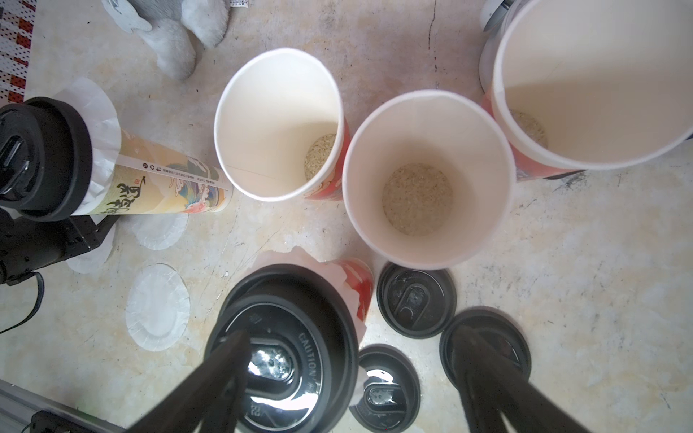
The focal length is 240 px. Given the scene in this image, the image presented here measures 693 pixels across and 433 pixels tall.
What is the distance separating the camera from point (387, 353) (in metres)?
0.285

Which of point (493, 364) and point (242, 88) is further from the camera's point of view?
point (242, 88)

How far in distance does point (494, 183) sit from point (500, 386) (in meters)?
0.089

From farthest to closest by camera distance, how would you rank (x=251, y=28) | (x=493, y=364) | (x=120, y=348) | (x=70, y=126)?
(x=120, y=348) > (x=251, y=28) > (x=70, y=126) > (x=493, y=364)

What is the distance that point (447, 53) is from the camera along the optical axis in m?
0.294

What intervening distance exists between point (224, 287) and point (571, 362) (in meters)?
0.422

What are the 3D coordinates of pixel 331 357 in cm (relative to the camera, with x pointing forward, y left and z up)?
(11.9, 0.8, -6.6)

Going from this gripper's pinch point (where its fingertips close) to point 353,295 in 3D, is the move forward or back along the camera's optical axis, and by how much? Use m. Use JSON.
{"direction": "forward", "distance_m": 0.051}

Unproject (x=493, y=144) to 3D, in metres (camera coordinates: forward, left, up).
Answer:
(0.124, -0.074, 0.033)

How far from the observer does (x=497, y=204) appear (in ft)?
0.404

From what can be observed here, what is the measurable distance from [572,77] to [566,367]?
10.37 inches

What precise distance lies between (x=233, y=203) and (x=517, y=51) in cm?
34.8

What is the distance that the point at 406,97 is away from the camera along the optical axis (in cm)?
13.2

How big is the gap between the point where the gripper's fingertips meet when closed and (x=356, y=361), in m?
0.040

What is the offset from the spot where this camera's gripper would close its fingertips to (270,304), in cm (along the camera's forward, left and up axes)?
(3.1, 4.1, 0.6)

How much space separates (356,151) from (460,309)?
0.747ft

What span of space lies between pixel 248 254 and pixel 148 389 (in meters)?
0.255

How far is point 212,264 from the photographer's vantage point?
354 millimetres

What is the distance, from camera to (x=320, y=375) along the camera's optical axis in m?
0.118

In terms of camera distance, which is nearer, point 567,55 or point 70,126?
point 567,55

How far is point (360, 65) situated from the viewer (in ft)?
1.046

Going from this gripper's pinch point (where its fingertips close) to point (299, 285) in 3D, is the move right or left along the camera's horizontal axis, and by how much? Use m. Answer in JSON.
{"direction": "left", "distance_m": 0.028}

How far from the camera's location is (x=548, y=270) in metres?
0.258

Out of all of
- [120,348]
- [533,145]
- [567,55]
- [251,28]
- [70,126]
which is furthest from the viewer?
[120,348]

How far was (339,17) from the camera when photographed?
1.079ft

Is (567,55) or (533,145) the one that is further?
(567,55)

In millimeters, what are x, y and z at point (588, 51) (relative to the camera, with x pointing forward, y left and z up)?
(130, -129, 81)
